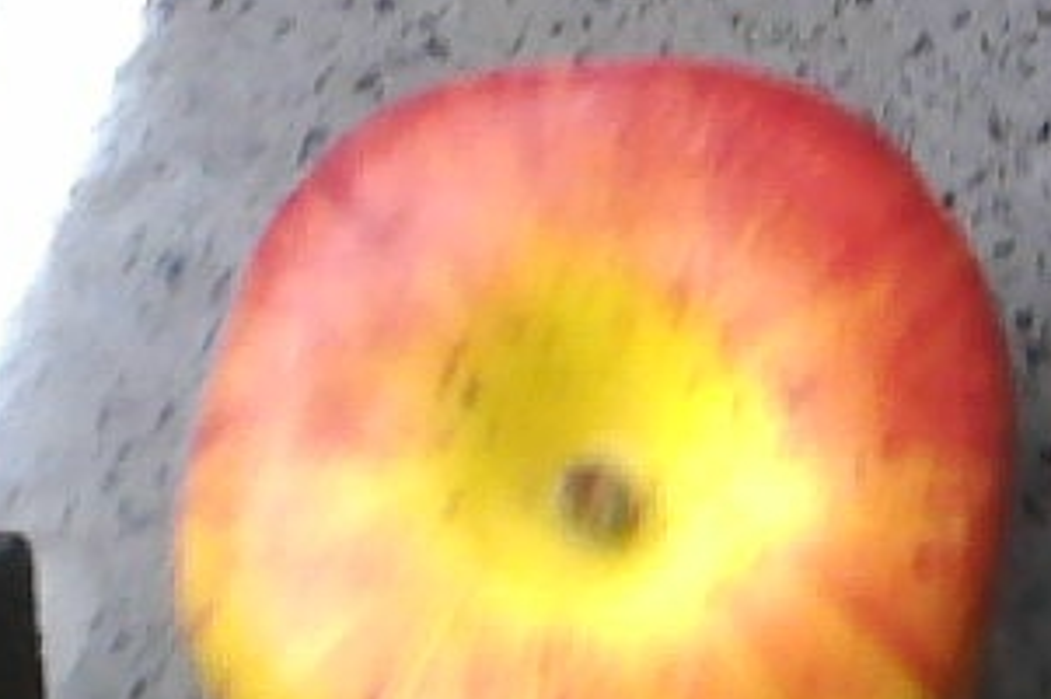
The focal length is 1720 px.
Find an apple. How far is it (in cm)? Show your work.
Position in the image: (595, 498)
Opposite edges: (192, 453), (1006, 522)
Apparent size = √((1006 - 192)² + (522 - 453)²) = 817 px
True size ≈ 6.0 cm
Depth = focal length × true size / apparent size = 1720 × 6.0 / 817 = 12.6 cm
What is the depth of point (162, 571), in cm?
18.5
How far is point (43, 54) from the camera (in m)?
0.201
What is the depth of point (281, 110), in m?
0.198
